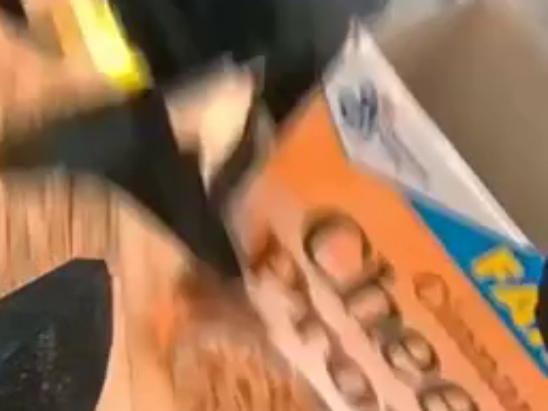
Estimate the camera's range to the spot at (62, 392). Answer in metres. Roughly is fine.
0.09 m

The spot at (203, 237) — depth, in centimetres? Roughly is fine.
28 cm

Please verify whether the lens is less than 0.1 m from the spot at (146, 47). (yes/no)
no

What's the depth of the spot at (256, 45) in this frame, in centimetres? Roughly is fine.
25 cm

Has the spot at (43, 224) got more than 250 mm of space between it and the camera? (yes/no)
yes

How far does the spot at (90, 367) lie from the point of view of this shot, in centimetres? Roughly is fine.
9 cm

